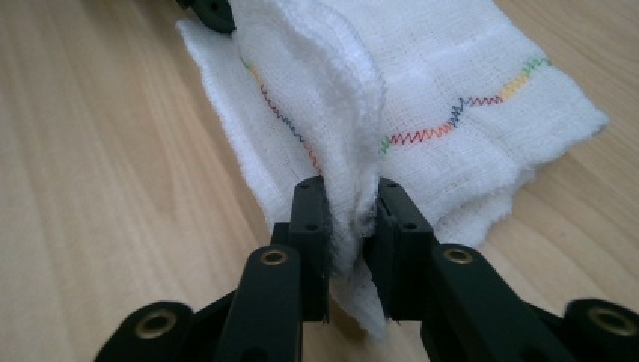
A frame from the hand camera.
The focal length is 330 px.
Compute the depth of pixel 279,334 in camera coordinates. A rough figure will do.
0.05m.

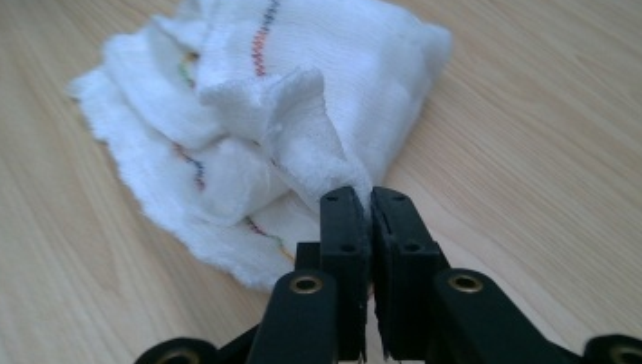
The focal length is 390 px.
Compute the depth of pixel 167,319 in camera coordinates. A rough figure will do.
0.15m.

